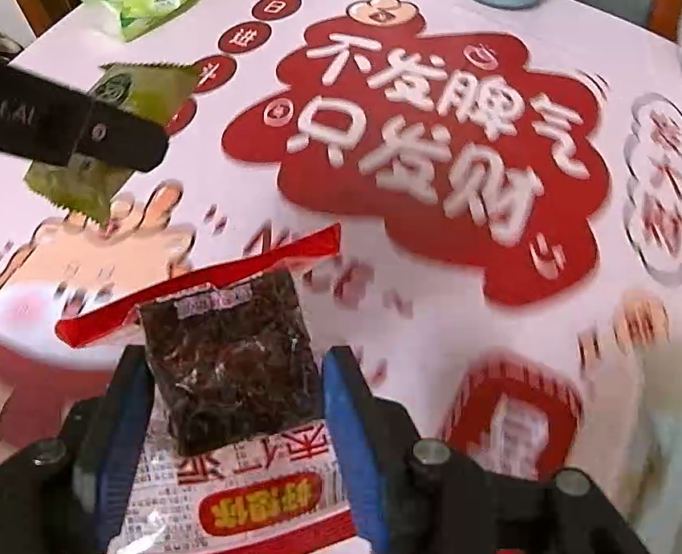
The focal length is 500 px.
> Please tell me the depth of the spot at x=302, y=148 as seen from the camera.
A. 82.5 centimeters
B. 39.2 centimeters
B
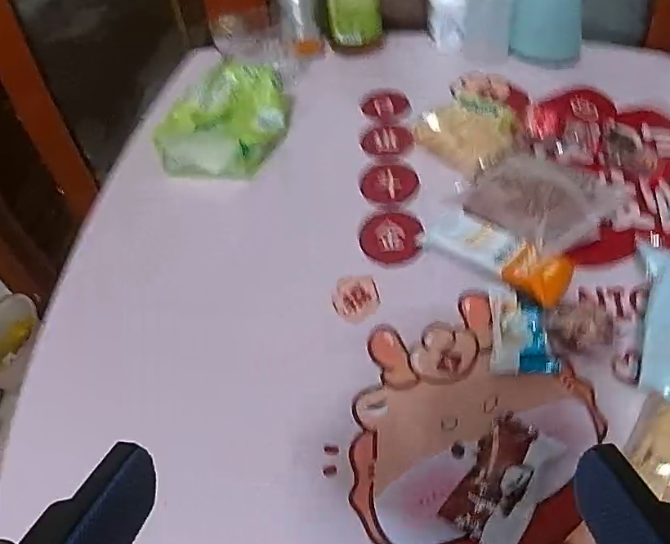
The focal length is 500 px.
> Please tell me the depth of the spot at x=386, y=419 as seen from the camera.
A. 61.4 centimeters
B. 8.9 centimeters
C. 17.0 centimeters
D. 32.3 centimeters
D
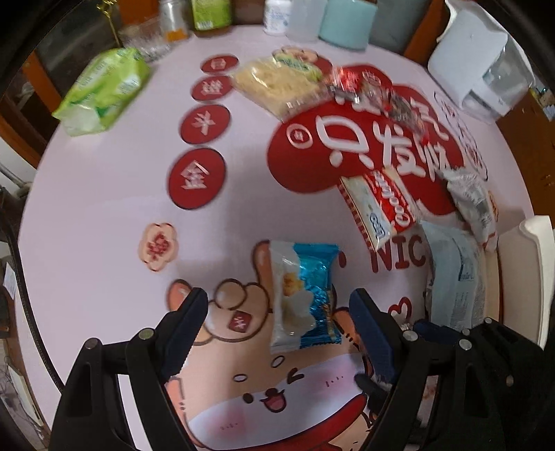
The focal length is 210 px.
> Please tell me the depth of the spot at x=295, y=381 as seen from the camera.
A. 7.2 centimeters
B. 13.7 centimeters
B
